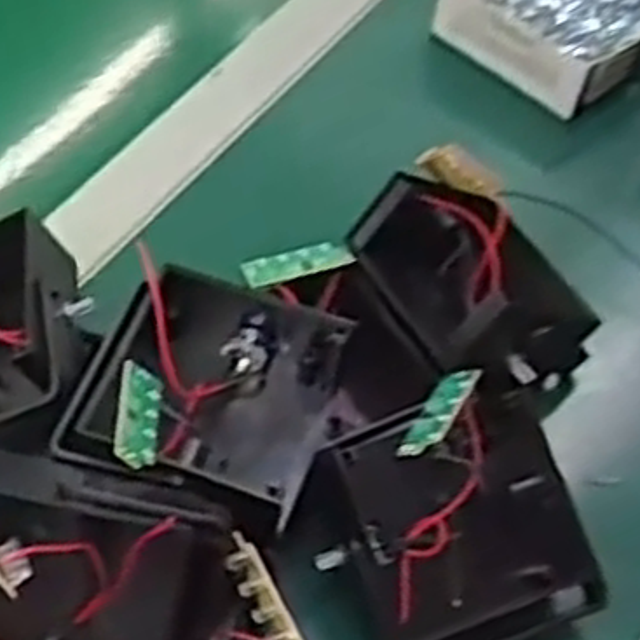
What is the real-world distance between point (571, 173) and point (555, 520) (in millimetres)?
241

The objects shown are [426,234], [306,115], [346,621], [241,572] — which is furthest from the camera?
[306,115]

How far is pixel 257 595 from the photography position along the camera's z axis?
0.430m

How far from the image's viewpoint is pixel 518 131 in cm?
69.6

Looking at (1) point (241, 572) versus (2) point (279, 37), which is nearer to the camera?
(1) point (241, 572)

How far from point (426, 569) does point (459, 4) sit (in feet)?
1.120

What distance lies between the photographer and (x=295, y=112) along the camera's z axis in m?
0.688

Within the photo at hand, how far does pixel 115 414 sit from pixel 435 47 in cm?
36.2

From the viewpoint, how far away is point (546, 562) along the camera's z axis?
51.3 centimetres

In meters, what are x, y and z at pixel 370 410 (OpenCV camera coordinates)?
(0.023, 0.042, 0.588)

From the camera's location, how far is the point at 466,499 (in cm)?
50.3

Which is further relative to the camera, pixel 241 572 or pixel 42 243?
pixel 42 243

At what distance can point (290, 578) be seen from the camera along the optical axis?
50.1 centimetres

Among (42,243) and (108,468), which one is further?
(42,243)

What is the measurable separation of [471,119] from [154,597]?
375mm

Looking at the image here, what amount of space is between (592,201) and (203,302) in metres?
0.258

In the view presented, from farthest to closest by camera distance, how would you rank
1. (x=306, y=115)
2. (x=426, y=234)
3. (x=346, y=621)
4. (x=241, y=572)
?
(x=306, y=115), (x=426, y=234), (x=346, y=621), (x=241, y=572)

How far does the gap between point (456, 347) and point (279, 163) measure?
0.193 metres

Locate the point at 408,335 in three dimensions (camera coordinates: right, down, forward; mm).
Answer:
(37, 7, 550)

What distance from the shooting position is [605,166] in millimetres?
688

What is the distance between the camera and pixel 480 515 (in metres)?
0.520

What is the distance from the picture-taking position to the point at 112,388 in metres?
0.461

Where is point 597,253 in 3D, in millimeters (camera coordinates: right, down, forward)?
(132, -31, 638)
